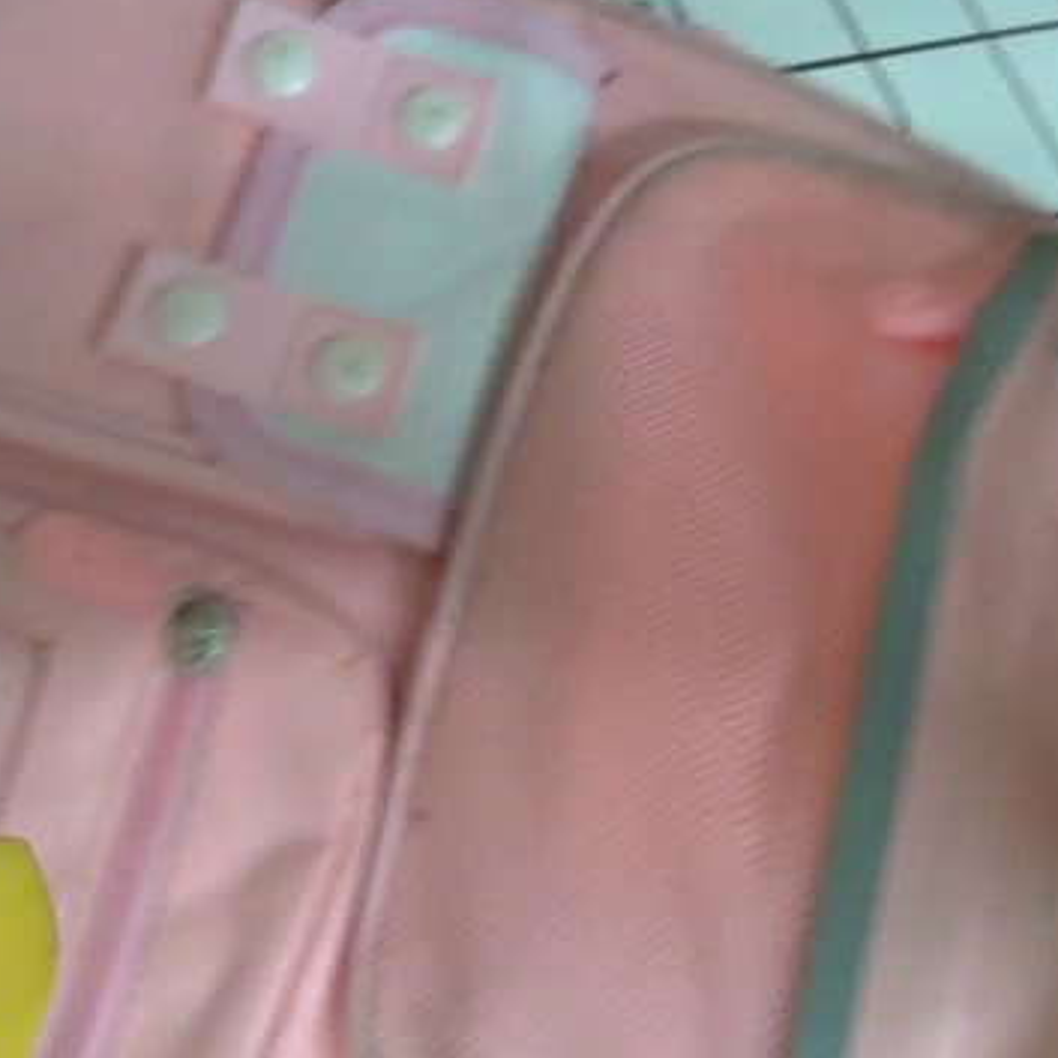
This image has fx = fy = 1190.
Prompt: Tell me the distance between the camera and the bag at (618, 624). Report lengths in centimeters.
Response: 22.0cm

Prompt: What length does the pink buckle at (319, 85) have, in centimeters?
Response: 5.8cm

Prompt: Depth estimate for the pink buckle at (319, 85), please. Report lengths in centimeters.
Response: 25.8cm

